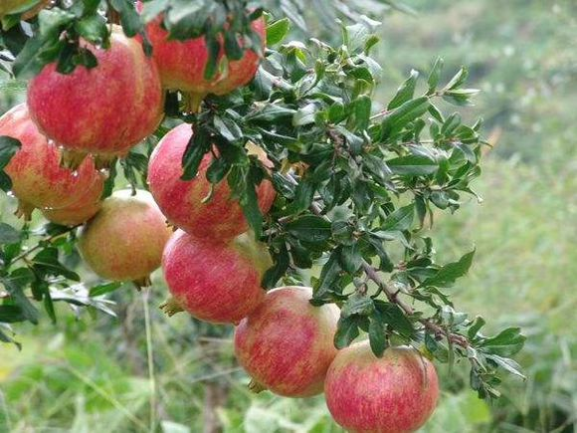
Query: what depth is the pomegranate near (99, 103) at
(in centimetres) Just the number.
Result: 97.5
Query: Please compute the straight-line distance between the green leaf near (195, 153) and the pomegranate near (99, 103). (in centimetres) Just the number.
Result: 10.3
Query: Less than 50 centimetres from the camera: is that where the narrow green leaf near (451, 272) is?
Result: no
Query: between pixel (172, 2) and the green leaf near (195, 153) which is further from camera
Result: green leaf near (195, 153)
